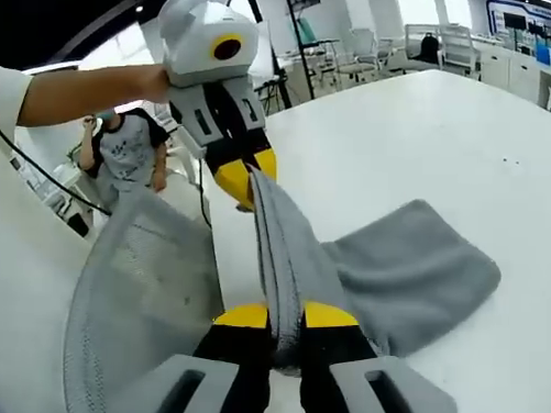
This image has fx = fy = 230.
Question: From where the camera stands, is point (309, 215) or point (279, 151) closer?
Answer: point (309, 215)

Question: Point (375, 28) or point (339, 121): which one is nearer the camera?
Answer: point (339, 121)

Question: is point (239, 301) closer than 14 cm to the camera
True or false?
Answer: false

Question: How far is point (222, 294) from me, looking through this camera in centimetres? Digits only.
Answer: 31.6

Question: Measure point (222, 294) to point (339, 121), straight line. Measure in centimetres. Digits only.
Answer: 55.2

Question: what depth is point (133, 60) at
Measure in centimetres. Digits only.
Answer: 321.9

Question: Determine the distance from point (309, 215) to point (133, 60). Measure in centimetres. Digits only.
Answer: 488.3

